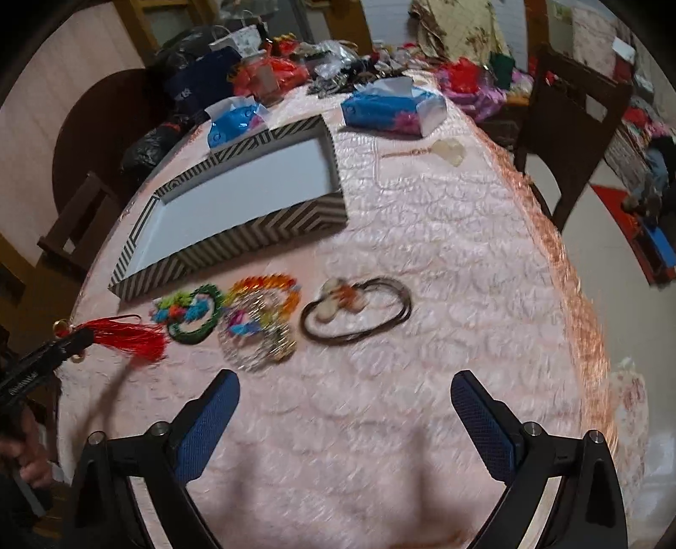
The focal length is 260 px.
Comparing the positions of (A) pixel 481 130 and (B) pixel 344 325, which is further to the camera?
(A) pixel 481 130

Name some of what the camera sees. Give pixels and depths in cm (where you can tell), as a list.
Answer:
- tray [237, 240]: 23.4 cm
- dark cord necklace [356, 312]
- thin chain [445, 151]
- tassel [126, 336]: 18.9 cm

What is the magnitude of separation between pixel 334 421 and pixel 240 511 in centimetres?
10.3

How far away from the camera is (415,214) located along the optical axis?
0.752 feet

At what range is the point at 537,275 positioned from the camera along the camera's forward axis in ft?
0.539

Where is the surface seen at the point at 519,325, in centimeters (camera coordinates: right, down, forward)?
(12.6, 3.2, 14.8)

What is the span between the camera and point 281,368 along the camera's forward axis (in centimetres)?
17.6

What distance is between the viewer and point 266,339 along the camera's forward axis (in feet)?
0.629

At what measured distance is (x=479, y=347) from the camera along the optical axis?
0.149 m

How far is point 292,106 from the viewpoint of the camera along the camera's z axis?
540 millimetres

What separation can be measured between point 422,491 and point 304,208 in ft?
0.744

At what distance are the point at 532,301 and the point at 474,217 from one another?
0.093 metres

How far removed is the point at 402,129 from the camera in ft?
1.035

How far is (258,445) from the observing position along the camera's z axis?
0.145m

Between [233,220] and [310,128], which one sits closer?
[233,220]

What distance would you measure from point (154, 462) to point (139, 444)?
1.1 centimetres

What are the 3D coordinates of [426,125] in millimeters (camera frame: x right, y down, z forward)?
(120, -209, 305)

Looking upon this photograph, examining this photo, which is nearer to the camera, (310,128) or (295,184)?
(295,184)
